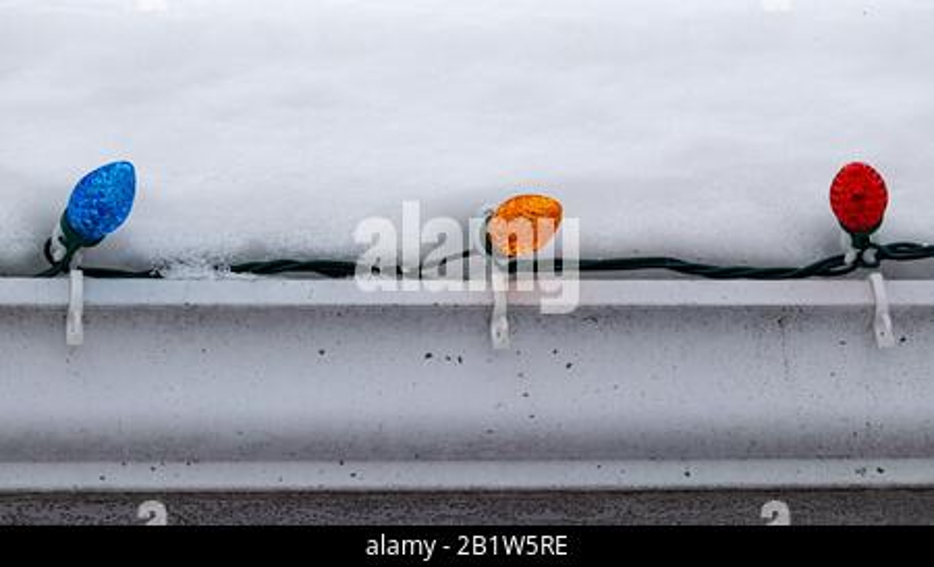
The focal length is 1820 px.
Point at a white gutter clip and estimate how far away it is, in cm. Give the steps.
Position in the image: (75, 304)
Edges: (73, 345), (77, 252)
Size in the image = sqrt((77 - 73)^2 + (345 - 252)^2) = 93 px
True size: about 4.5 cm
Distance from the camera = focal length * true size / size in the image = 1820 * 4.5 / 93 = 88.1 cm
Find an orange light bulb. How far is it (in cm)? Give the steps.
Position in the image: (524, 225)
Edges: (490, 241), (561, 208)
Size in the image = sqrt((561 - 490)^2 + (241 - 208)^2) = 78 px
True size: about 3.7 cm
Distance from the camera = focal length * true size / size in the image = 1820 * 3.7 / 78 = 86.3 cm
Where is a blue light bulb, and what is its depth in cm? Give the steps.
Position in the image: (100, 202)
Edges: (77, 235), (129, 163)
Size in the image = sqrt((129 - 77)^2 + (235 - 163)^2) = 89 px
True size: about 4.2 cm
Distance from the camera = focal length * true size / size in the image = 1820 * 4.2 / 89 = 85.9 cm
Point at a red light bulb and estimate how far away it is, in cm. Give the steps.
Position in the image: (860, 198)
Edges: (856, 163), (862, 233)
Size in the image = sqrt((862 - 856)^2 + (233 - 163)^2) = 70 px
True size: about 3.5 cm
Distance from the camera = focal length * true size / size in the image = 1820 * 3.5 / 70 = 91.0 cm
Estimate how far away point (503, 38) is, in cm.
100.9
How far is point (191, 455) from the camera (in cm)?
87.8
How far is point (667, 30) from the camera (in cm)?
101.7
